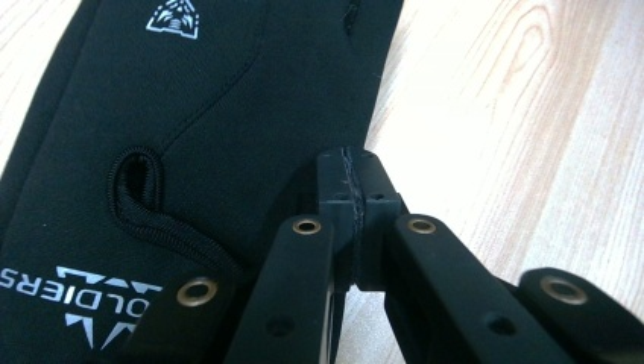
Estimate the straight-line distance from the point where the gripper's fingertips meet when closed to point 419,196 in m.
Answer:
0.033

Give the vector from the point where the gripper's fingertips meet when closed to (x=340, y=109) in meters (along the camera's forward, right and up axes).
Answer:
(0.002, -0.003, 0.027)

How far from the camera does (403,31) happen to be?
148 mm

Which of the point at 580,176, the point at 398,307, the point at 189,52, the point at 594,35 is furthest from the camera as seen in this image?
the point at 594,35

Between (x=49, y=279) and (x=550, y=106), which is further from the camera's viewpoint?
(x=550, y=106)

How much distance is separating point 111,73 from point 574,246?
0.180 m

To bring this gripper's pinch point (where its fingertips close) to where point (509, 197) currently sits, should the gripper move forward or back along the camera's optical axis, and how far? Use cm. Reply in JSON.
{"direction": "forward", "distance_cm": 2.4}

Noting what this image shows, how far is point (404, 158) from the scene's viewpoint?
0.132 m

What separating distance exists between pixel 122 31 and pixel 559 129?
0.177 metres

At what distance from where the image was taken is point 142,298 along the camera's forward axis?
8.6cm

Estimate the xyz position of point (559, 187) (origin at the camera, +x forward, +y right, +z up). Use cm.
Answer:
(14.1, 10.3, -0.2)

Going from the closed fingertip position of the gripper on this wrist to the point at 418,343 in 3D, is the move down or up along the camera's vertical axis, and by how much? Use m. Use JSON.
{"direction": "down", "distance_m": 0.030}

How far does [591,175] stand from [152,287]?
0.178 metres

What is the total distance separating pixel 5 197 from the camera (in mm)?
89

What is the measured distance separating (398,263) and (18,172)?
10.4 cm

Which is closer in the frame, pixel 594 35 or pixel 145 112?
pixel 145 112

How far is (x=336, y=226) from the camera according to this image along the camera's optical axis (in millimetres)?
81

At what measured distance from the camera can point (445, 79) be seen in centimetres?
14.5

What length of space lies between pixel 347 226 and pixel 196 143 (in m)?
0.050

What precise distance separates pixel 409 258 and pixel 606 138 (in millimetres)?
149

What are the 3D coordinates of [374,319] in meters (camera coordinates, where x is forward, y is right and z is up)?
(0.115, 0.018, -0.048)

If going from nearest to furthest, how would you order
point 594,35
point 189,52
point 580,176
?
point 189,52 < point 580,176 < point 594,35

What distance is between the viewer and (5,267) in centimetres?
8.3

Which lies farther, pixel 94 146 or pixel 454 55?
pixel 454 55

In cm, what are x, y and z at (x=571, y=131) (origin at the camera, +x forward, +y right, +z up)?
(15.0, 11.5, 2.4)

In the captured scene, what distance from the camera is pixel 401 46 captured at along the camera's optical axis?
146 millimetres

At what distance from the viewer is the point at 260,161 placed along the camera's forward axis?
0.101 metres
